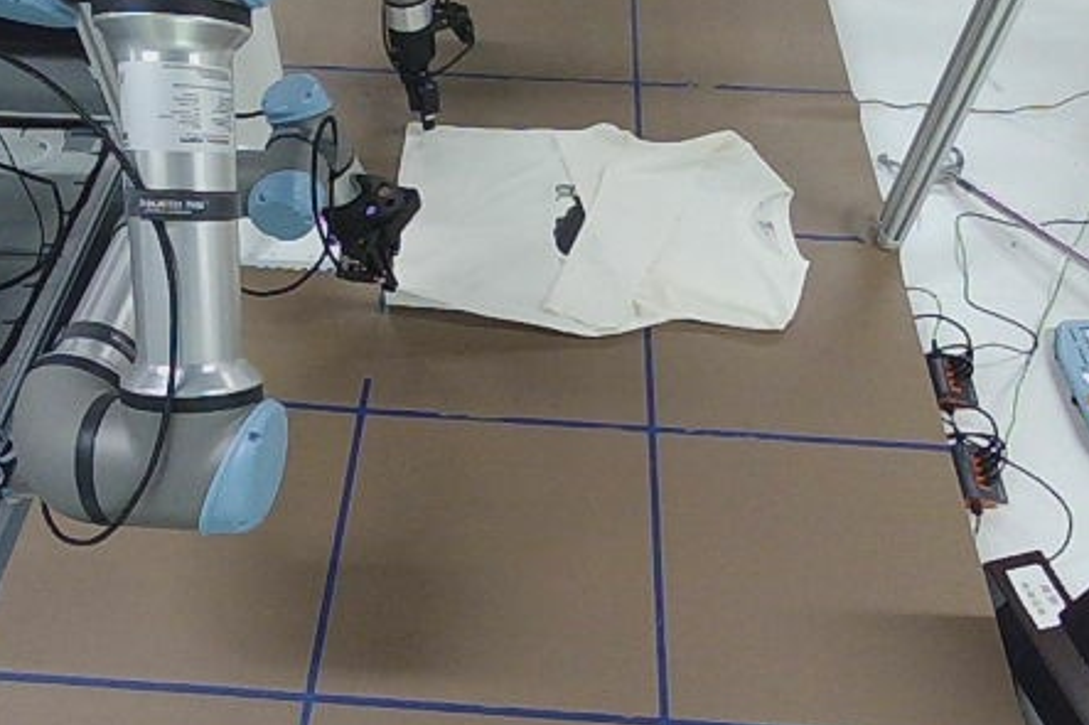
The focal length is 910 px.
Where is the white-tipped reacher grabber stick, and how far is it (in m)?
(955, 165), 1.696 m
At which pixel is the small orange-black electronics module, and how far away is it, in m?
(952, 377), 1.382 m
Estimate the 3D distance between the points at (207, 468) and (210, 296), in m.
0.14
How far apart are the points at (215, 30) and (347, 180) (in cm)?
45.8
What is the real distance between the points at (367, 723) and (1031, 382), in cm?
114.3
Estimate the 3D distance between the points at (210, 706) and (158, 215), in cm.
57.4
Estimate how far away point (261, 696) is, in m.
1.02
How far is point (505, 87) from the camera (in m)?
1.69
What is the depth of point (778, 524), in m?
1.16
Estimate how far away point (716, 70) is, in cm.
172.0
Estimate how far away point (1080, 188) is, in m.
1.70
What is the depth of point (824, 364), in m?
1.31
